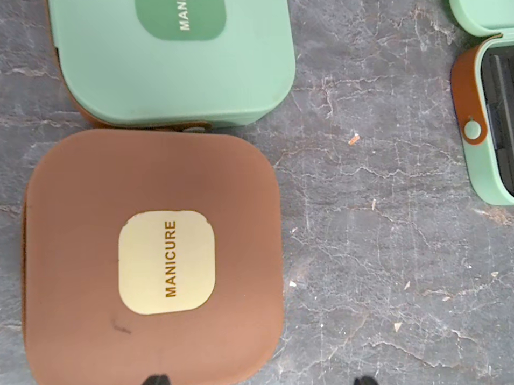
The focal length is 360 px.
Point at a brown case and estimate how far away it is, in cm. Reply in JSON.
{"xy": [154, 266], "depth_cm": 15.1}
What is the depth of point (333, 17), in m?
0.223
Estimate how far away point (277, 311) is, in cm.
16.8
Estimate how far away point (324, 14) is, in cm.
22.1
